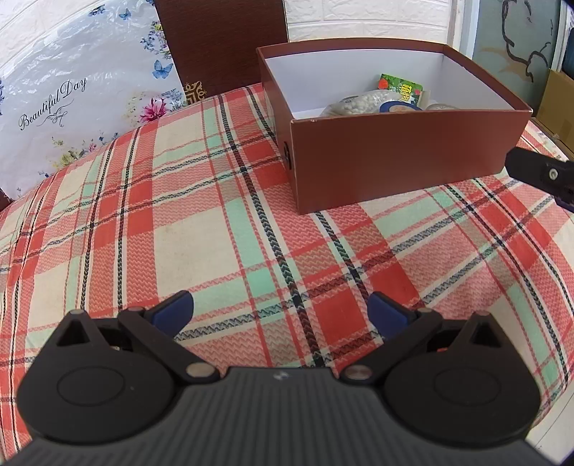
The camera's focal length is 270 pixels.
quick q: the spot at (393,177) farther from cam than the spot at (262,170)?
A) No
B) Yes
A)
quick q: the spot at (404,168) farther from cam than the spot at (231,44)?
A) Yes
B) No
B)
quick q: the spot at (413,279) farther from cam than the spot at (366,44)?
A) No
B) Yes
A)
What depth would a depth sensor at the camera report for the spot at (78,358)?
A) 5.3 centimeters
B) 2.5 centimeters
A)
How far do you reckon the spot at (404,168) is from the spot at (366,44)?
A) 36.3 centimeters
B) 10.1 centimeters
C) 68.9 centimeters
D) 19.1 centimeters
D)
